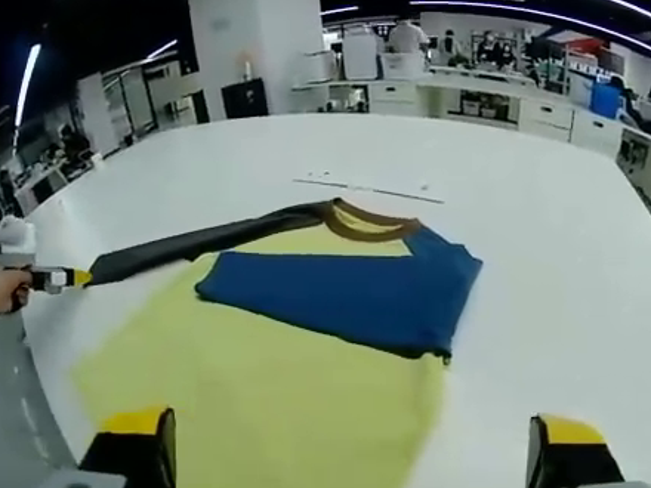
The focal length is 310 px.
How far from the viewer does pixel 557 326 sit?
24.5 cm

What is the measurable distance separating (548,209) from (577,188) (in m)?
0.166

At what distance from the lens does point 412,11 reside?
4.820 metres

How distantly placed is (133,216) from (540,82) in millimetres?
5714

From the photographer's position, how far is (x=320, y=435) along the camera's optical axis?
203mm

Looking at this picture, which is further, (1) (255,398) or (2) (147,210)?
(2) (147,210)

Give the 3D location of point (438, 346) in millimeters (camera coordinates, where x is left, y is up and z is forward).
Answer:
(-97, -88, 246)

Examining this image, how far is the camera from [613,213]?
0.403 metres

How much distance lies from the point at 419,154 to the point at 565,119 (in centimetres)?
179.9

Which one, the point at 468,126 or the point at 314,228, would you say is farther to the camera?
the point at 468,126

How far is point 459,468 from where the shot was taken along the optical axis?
16.3cm

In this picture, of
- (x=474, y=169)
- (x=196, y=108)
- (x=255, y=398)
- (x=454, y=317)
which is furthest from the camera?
(x=196, y=108)

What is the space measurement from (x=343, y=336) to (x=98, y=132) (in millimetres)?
6211

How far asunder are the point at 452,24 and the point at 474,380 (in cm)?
662.6

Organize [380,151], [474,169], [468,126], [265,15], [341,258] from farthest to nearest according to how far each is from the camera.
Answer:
1. [265,15]
2. [468,126]
3. [380,151]
4. [474,169]
5. [341,258]

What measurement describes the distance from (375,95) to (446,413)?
2.381 meters

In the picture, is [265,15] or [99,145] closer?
[265,15]

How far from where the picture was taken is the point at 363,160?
26.26 inches

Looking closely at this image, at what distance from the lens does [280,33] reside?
236.9cm

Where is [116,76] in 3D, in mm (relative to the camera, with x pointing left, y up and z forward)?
(3887, 3174, 4200)

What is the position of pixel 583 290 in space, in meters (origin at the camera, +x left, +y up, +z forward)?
(-0.305, -0.049, 0.275)

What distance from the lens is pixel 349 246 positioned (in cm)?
39.7

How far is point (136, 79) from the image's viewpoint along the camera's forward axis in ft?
14.831
